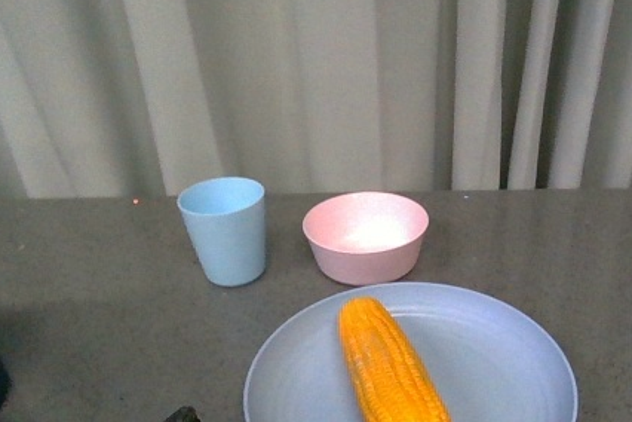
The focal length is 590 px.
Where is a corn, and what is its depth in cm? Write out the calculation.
Location: (405, 415)
Endpoints: (357, 402), (425, 368)
Apparent span = √((425 − 357)² + (402 − 368)²) = 76 px
Physical span ≈ 4.9 cm
Depth = focal length × physical span / apparent span = 590 × 4.9 / 76 = 38.0 cm
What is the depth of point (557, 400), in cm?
39.8
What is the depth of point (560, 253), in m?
0.60
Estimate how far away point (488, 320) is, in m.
0.47
